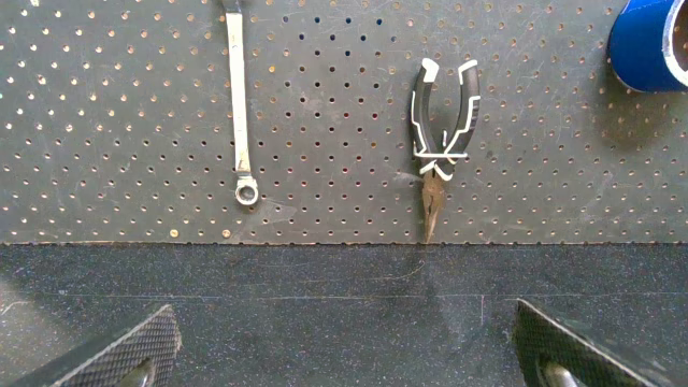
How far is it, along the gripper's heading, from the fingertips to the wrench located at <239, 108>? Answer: Still 0.226 metres.
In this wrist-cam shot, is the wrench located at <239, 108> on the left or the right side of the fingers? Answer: For the wrench located at <239, 108>, it's left.
